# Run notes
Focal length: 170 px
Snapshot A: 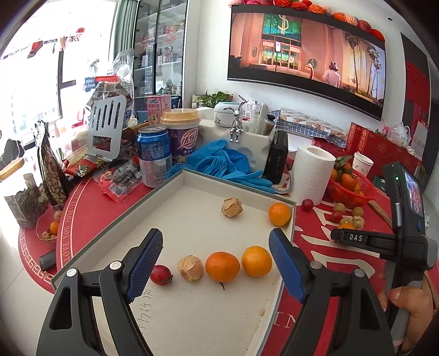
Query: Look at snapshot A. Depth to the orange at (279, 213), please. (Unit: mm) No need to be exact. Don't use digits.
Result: Two hundred twenty-seven millimetres
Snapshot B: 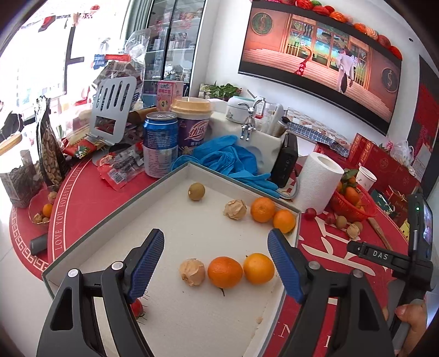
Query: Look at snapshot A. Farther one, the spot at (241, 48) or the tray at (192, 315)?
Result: The spot at (241, 48)
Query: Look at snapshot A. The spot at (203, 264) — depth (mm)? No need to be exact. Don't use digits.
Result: One hundred eighty-three millimetres
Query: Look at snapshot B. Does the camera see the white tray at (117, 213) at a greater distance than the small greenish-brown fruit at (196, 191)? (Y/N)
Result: N
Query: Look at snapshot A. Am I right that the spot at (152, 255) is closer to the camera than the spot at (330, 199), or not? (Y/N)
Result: Y
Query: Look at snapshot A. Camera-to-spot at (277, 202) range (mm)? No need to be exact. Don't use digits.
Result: Two hundred fifty-one millimetres
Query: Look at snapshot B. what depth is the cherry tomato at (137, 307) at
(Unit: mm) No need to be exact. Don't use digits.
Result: One hundred twelve millimetres
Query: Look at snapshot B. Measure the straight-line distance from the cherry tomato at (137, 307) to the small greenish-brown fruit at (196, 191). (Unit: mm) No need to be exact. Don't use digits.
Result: One hundred eighty-two millimetres
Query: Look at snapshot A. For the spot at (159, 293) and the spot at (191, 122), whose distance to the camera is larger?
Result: The spot at (191, 122)
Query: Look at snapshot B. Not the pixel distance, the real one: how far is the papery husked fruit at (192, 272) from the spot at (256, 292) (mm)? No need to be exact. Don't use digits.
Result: Seventy-seven millimetres
